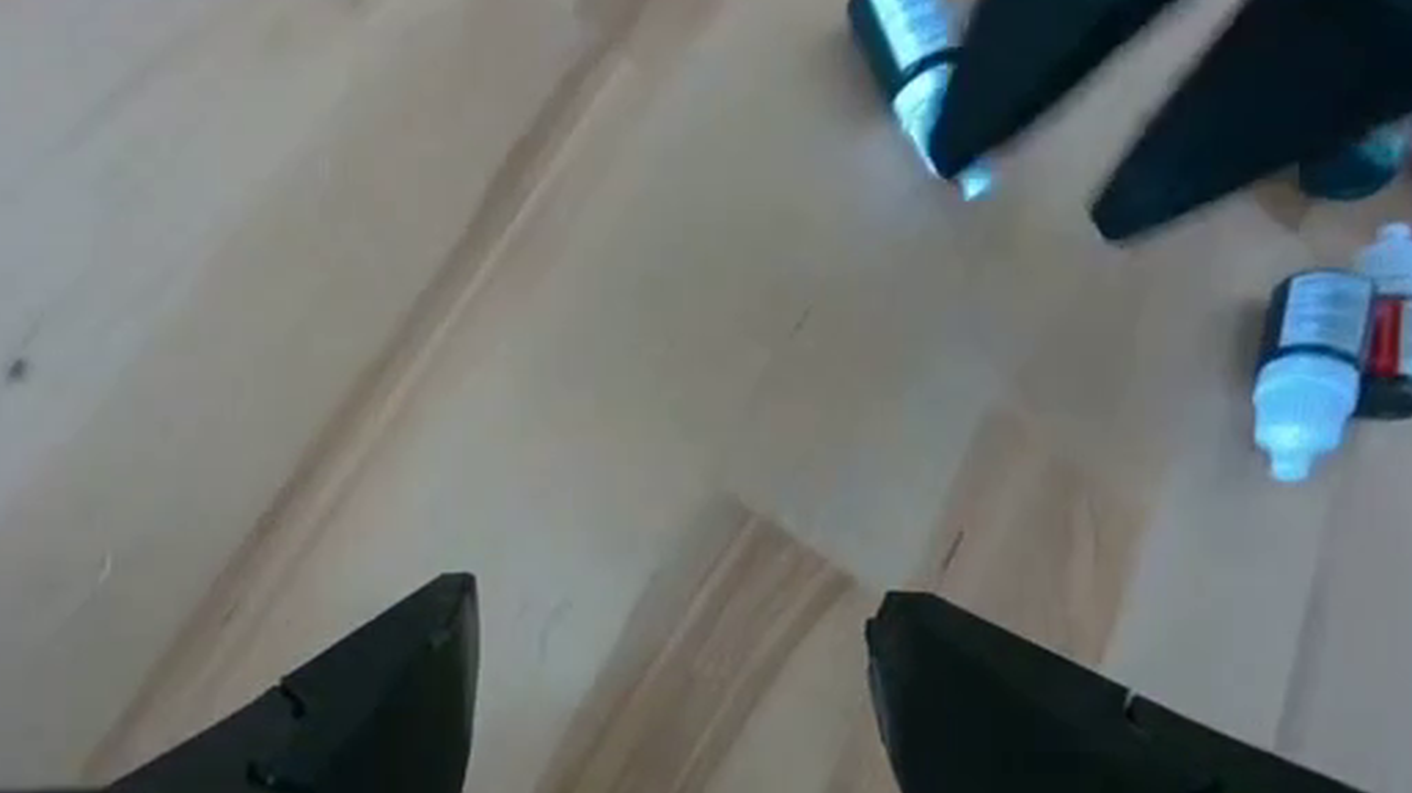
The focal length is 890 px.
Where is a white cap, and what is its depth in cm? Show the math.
Position in the image: (1306, 384)
Edges: (1306, 353), (1306, 477)
Size in pixels = 477 - 353 = 124 px
Real size ~ 2.6 cm
Distance = focal length * real size / size in pixels = 890 * 2.6 / 124 = 18.7 cm
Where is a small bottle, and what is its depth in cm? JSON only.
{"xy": [1319, 307], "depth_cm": 19.0}
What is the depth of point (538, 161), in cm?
16.0
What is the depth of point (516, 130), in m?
0.160
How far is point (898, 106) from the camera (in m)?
0.179
